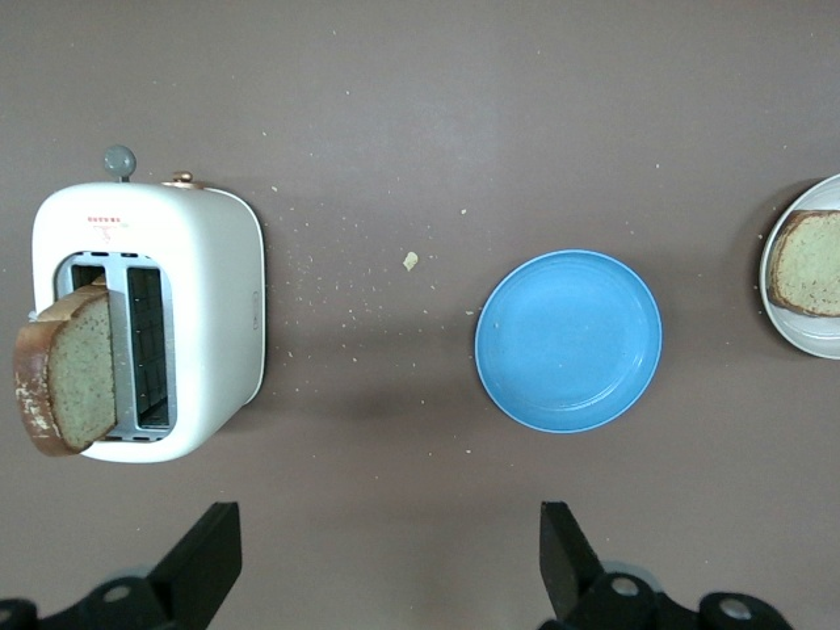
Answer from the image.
Which side, right or left, should the arm veer to avoid clipping the slice at (62, 348)?
a) right
b) left
Answer:
a) right
If the wrist turned the camera away from the blue plate at (570, 327), would it be turning left or right?
a) right
b) left
Answer:
b) left
Suppose the image is mirrored across its horizontal midline. Is the slice at (62, 348) then left or right of centre?
a) left
b) right
Answer:
a) left
